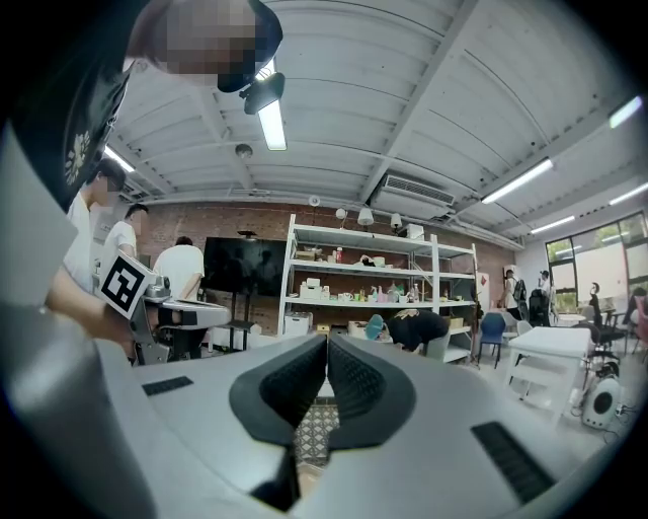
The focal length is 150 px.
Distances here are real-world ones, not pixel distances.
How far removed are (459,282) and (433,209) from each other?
1.381 m

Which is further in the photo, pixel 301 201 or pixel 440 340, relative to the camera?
pixel 301 201

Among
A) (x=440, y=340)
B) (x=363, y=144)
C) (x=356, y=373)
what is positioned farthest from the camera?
(x=363, y=144)

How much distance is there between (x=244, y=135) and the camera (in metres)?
1.465

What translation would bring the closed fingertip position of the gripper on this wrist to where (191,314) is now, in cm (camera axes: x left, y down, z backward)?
(16.9, 1.7, -4.9)

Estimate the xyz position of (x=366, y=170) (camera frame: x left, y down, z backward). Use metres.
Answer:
(-0.590, -1.361, -2.076)

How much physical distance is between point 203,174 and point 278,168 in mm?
1472

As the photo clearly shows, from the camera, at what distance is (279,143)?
1.267 m

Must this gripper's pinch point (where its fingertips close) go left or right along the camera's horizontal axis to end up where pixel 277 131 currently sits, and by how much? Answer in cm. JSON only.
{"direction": "left", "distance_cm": 44.4}

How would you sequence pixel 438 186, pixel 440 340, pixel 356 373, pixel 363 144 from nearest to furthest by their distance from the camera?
pixel 356 373 → pixel 440 340 → pixel 363 144 → pixel 438 186

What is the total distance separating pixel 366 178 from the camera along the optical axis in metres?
2.256

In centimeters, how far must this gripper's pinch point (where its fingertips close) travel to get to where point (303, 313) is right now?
171.1

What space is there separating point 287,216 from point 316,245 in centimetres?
72.5

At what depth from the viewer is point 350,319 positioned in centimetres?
224.5

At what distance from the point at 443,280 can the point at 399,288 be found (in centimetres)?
125.2

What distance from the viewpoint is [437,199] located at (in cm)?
200.4

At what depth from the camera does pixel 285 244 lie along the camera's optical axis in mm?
1887

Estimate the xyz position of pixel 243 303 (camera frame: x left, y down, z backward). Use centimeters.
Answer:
(126.8, 64.8, -211.3)

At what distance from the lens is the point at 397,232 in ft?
6.883

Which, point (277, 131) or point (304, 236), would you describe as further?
point (304, 236)

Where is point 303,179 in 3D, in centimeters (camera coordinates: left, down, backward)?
(40.0, -137.2, -239.4)

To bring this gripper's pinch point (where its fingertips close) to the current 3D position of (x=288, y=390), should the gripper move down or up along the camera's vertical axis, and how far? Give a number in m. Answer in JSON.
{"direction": "down", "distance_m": 0.023}

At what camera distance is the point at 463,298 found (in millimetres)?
2024

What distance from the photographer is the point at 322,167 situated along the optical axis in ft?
6.860

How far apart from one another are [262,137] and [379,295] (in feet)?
8.082

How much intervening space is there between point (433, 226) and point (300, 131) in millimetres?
2930

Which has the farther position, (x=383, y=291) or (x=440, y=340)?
(x=383, y=291)
